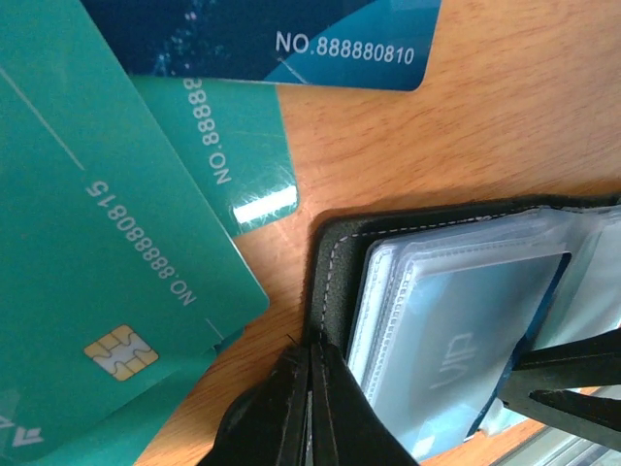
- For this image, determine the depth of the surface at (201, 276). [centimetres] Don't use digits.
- Seven centimetres.
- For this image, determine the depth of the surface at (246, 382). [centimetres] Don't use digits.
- Nine centimetres.
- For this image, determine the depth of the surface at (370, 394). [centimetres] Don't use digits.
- Ten centimetres.
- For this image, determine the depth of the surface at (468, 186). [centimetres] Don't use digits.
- Ten centimetres.
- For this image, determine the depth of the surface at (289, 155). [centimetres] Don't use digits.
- Seven centimetres.
